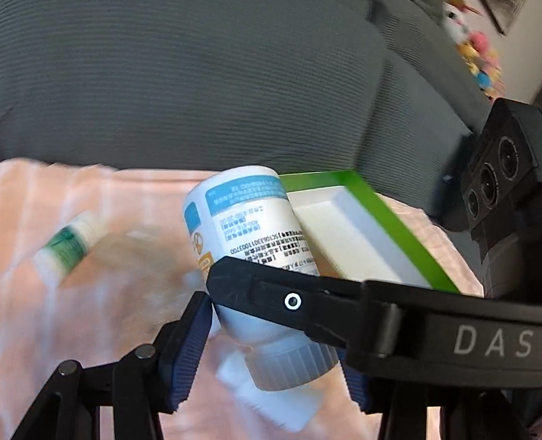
Input: Estimate depth: the spot at (112, 350). Answer in metres.
Output: Around 0.175 metres.
Input: What's the depth to the spot at (265, 114) in metres?
Output: Around 0.347 metres.
Input: Could you estimate how far the spot at (230, 202) is from the camera in metres?
Output: Around 0.118 metres.
Input: How far is the spot at (205, 261) from where the picture was taken in metres?
Output: Around 0.121 metres.
Input: Is distance camera to the spot at (457, 237) smaller than 1 metre?
Output: Yes.
